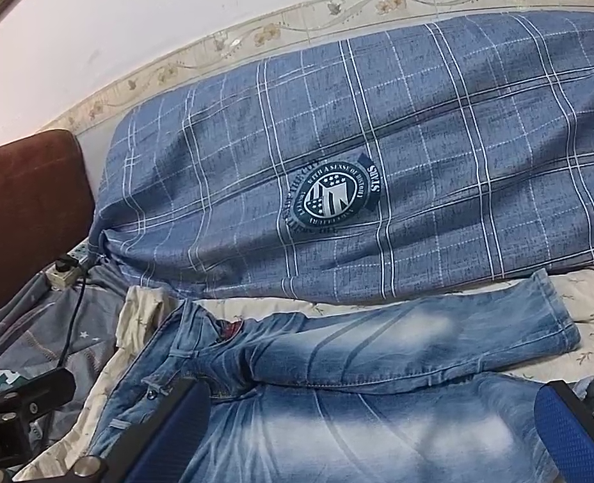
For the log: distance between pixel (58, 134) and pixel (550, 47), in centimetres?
about 129.8 cm

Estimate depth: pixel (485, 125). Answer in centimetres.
about 53.1 cm

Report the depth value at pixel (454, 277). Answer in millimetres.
about 511 mm

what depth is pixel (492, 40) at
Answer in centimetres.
about 51.6 cm

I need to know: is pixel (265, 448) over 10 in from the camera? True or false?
true

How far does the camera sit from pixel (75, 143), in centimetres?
about 111.2 cm

